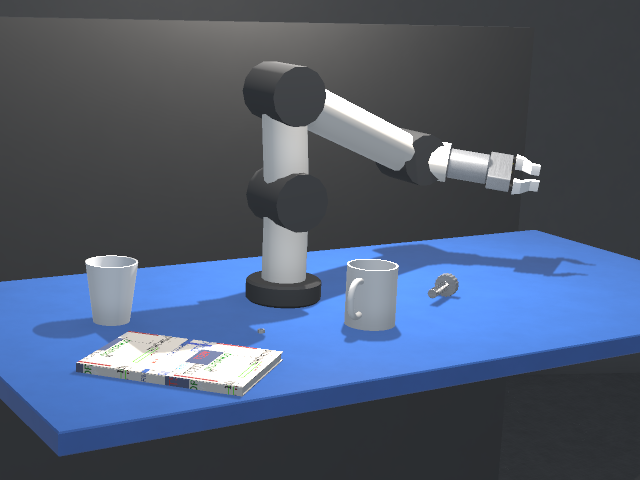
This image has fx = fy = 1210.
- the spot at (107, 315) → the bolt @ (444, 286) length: 0.57 m
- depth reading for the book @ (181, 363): 1.58 m
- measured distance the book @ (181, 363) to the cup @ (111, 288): 0.23 m
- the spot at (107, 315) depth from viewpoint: 1.77 m
